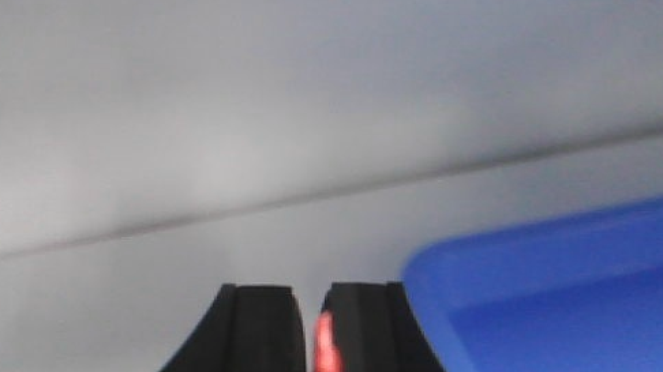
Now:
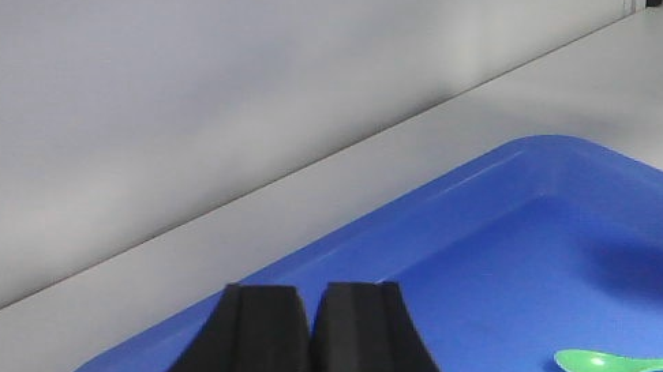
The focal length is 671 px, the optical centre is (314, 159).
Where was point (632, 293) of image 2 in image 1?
out of view
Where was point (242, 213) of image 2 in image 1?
[554, 167]
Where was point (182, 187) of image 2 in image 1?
[502, 131]
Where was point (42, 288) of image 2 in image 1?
[366, 188]
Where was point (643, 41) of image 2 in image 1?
out of view
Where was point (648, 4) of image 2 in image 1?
out of view
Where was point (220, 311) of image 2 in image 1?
on the gripper
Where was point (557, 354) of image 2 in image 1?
out of view
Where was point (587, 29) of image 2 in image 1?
out of view
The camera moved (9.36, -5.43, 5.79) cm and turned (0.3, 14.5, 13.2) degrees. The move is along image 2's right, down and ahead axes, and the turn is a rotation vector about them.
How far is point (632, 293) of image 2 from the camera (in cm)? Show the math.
Match in image 1: out of view, so can't triangulate
Depth ≈ 32.5 cm
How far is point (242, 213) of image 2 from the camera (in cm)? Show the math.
Match in image 1: (554, 167)
Lens distortion: small
With the camera's turn undone = (554, 167) rotated by (-0.3, -14.5, -13.2) degrees = (372, 137)
Disparity in x = 372 − 242 = 130 px
Pixels from centre = 372 − 314 = 58 px
Depth = (focal length × move right − pixels from centre × move ahead) ÷ disparity = (671 × 9.36 − 58 × 5.79) ÷ 130 = (6280.56 − 335.82) ÷ 130 = 5944.74 ÷ 130 = 45.7 cm
